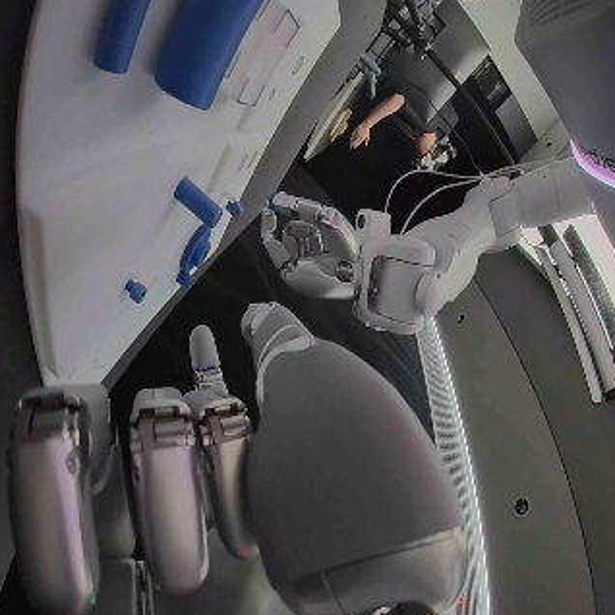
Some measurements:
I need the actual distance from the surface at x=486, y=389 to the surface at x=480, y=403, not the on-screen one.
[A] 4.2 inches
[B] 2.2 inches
[A]
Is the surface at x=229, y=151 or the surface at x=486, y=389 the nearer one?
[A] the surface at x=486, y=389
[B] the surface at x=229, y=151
[B]
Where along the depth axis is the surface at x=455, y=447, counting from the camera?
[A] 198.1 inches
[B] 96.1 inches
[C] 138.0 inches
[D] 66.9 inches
[D]
